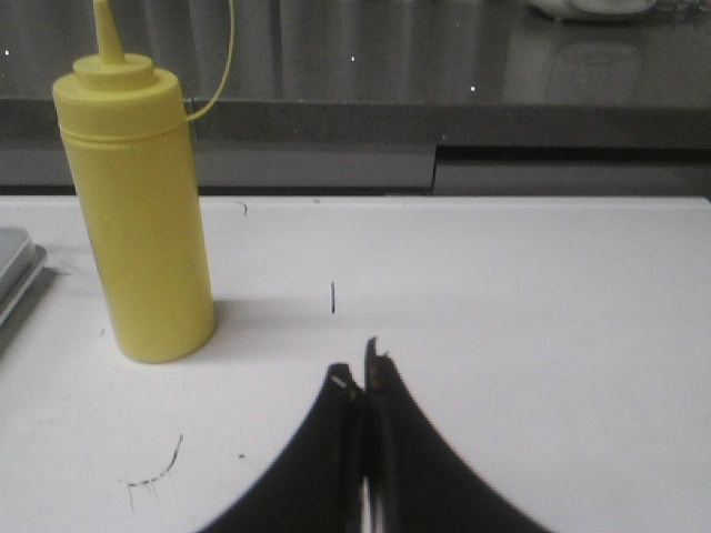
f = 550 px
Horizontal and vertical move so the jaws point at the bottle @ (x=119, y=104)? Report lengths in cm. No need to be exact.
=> left 11 and up 5
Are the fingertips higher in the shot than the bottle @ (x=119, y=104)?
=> no
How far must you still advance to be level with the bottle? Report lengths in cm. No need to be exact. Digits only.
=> 17
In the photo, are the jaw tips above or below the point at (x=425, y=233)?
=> below
